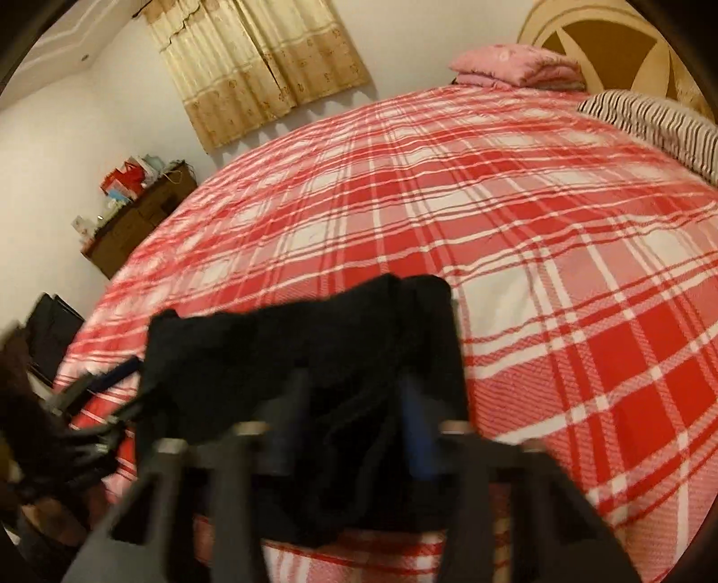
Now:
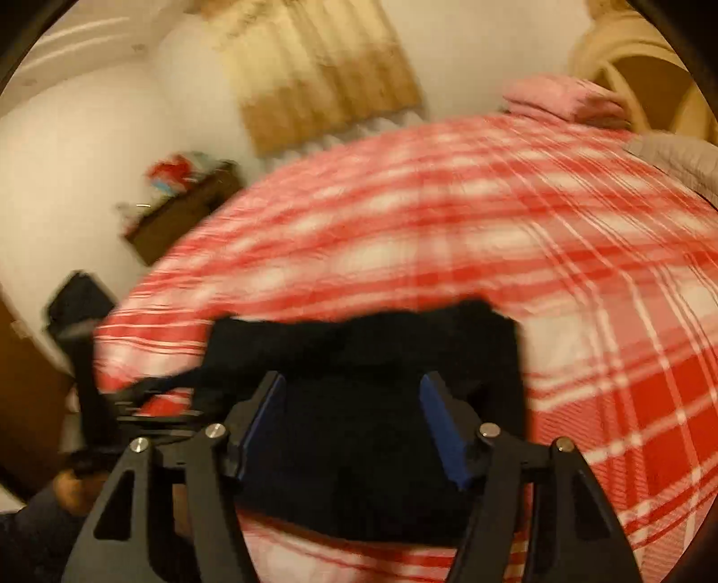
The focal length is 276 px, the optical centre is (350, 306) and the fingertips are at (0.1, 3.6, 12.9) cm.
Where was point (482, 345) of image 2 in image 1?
[411, 314]
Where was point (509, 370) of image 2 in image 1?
[446, 339]
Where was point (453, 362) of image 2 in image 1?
[382, 337]
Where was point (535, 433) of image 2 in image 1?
[480, 404]
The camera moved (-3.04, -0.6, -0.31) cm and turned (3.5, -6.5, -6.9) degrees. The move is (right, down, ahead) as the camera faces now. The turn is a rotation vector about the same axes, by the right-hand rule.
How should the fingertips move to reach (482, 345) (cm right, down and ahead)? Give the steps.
Match in image 1: (411, 314)
Lens distortion: too large to triangulate
Estimated depth ≈ 17.2 cm
Right of the camera ≈ 9.0 cm
Down from the camera ≈ 2.7 cm
Offset = (right, down, depth) − fingertips = (9.0, 2.7, 17.2) − (0.1, 3.6, 12.9) = (8.9, -0.9, 4.3) cm
Between the fingers? no
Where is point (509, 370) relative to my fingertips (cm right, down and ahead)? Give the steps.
Match in image 1: (446, 339)
Lens distortion: too large to triangulate
Estimated depth ≈ 15.2 cm
Right of the camera ≈ 10.1 cm
Down from the camera ≈ 4.0 cm
Offset = (right, down, depth) − fingertips = (10.1, 4.0, 15.2) − (0.1, 3.6, 12.9) = (10.0, 0.4, 2.3) cm
Between the fingers? no
